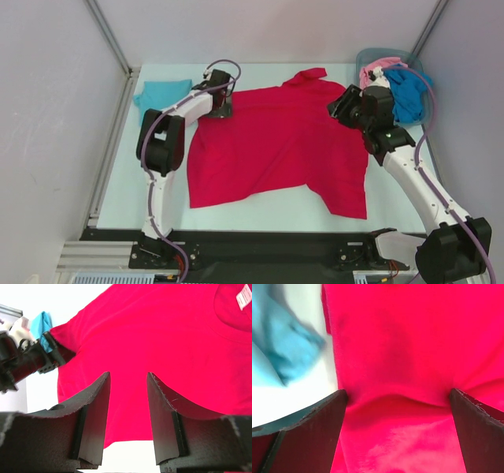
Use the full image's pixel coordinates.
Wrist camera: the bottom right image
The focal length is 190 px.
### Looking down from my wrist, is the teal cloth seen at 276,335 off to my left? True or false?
true

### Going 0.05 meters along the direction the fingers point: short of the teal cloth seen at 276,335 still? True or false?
false

